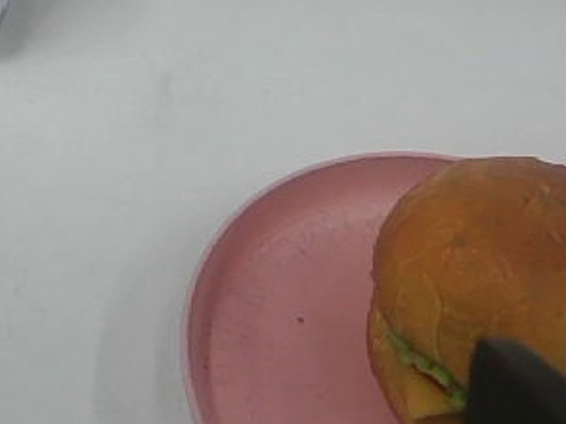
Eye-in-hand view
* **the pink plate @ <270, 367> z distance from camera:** 40.2 centimetres
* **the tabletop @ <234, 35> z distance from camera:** 54.4 centimetres
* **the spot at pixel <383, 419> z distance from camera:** 39.0 centimetres
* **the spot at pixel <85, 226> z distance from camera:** 44.8 centimetres
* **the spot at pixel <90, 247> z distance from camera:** 44.0 centimetres
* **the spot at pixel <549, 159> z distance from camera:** 49.2 centimetres
